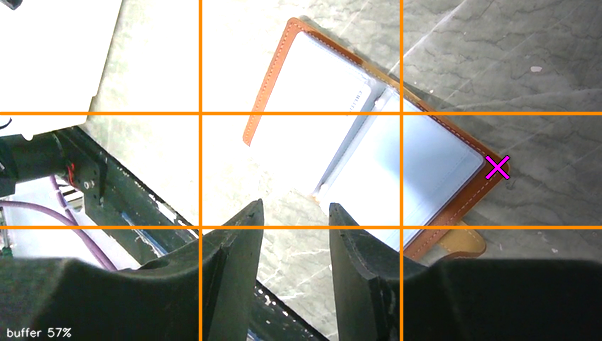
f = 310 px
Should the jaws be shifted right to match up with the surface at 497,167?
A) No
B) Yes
B
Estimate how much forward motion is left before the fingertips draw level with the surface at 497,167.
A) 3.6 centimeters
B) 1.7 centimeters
B
